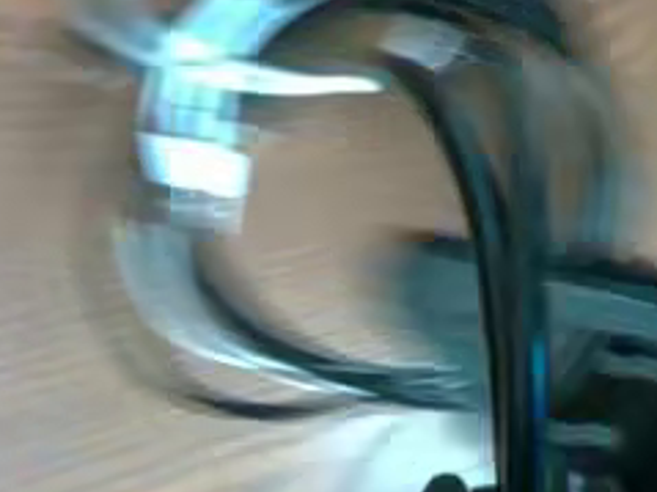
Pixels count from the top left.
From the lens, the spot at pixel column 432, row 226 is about 17.0 in away.
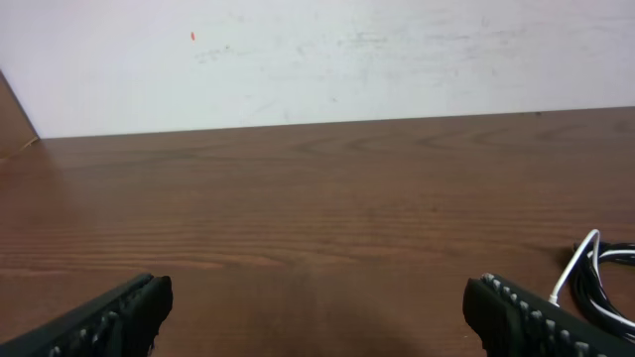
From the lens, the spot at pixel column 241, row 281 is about 12.1 in away.
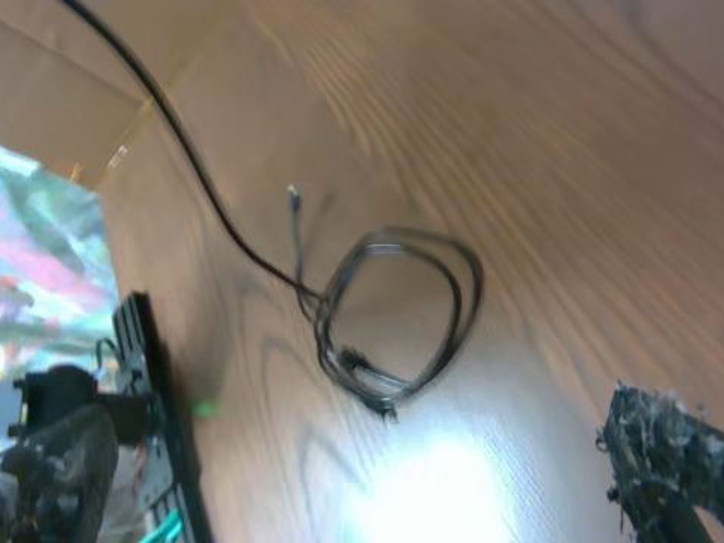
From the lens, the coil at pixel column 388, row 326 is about 17.9 in away.
